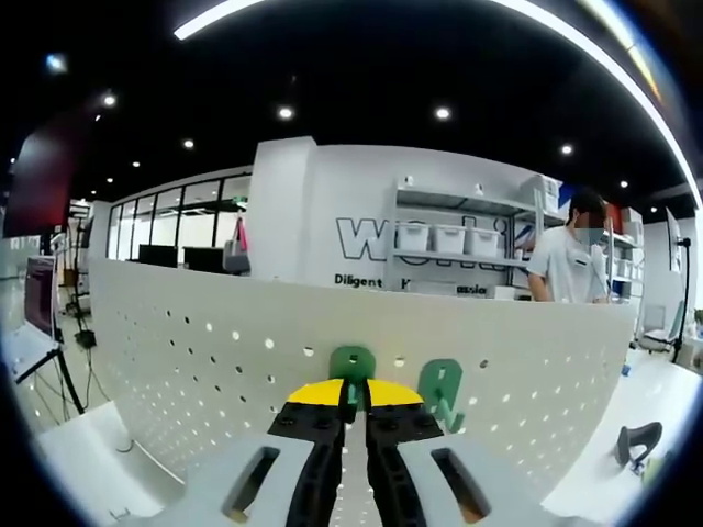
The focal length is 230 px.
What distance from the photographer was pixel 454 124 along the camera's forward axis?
221.6cm

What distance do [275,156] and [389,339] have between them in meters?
2.85

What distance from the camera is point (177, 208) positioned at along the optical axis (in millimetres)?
3419

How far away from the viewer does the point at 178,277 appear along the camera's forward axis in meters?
0.14

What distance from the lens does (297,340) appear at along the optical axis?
0.13 meters

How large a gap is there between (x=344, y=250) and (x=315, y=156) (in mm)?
1253

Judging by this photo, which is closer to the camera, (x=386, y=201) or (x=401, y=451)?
(x=401, y=451)

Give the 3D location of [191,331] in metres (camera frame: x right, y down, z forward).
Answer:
(-0.123, 0.045, 0.140)

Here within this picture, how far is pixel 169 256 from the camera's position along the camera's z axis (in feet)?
6.95

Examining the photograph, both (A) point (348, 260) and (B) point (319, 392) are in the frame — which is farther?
(A) point (348, 260)

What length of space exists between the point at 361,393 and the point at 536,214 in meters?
2.47

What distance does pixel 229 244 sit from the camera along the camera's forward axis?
7.679ft

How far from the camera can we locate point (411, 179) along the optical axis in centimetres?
190.4

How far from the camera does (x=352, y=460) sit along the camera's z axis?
0.13m

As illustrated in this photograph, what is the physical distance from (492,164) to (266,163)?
9.295 ft

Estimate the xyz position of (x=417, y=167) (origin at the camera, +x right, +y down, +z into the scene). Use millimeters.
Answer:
(745, -1238, 2484)

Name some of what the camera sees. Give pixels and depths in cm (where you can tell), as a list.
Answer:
- green hook assembly (352, 368): 12.2 cm
- white shirt (566, 269)
